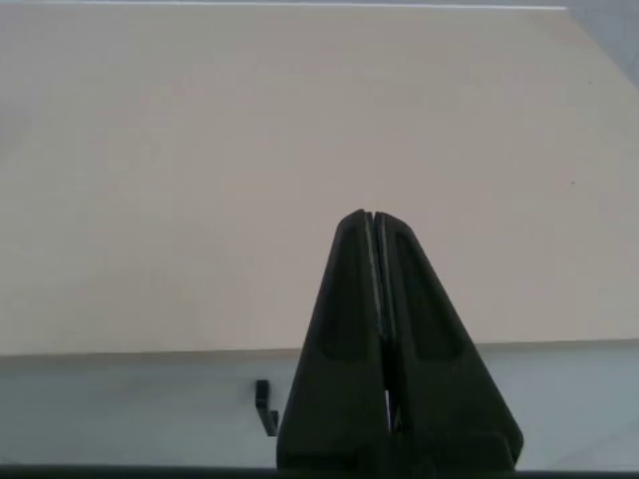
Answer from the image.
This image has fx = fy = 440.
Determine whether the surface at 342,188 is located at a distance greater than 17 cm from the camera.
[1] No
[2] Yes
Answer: [2]
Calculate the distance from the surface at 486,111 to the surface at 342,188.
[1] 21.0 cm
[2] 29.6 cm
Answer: [1]
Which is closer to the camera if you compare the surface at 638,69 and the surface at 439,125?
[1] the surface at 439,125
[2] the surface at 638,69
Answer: [1]
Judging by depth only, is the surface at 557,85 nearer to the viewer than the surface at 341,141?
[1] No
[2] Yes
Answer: [1]
